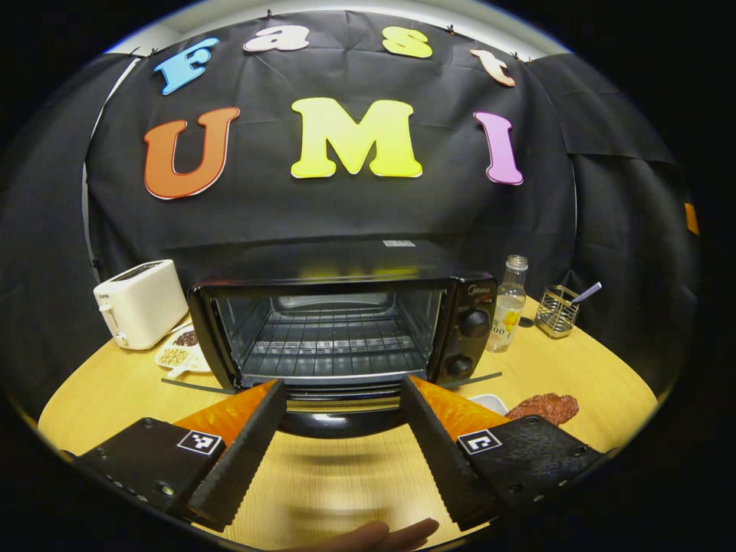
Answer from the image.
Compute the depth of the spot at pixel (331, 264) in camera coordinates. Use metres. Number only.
0.274

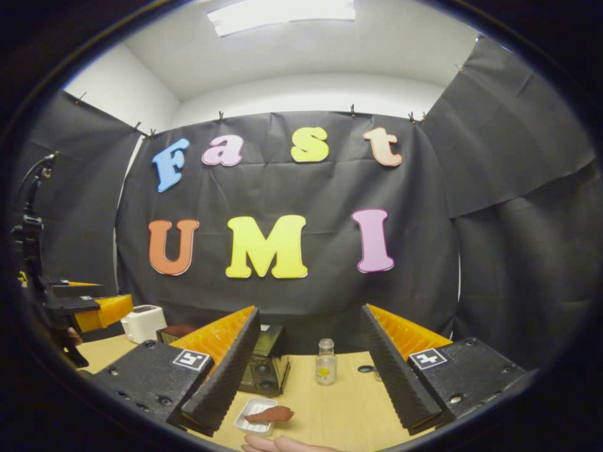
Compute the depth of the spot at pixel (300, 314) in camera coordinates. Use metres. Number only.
0.757

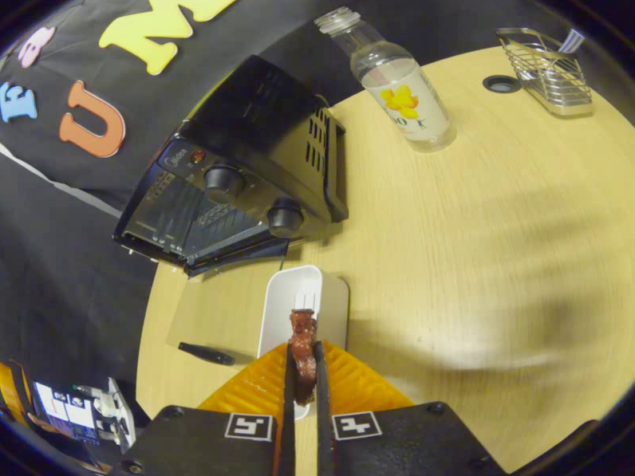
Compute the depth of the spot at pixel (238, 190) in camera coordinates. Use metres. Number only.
0.199

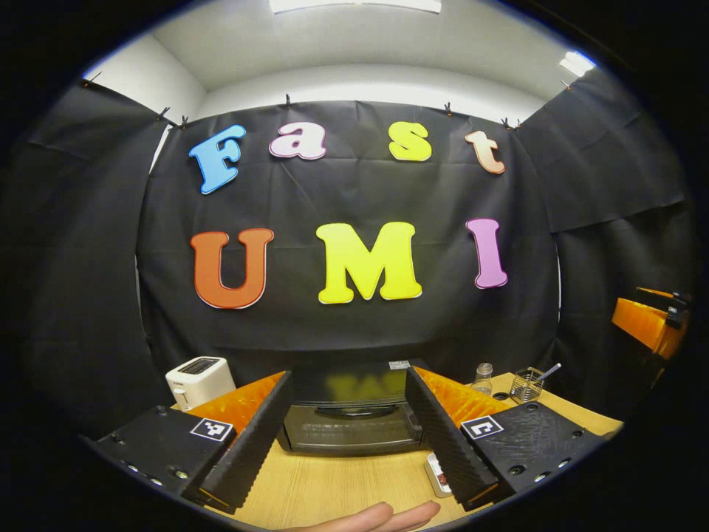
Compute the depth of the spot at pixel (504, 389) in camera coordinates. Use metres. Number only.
0.525

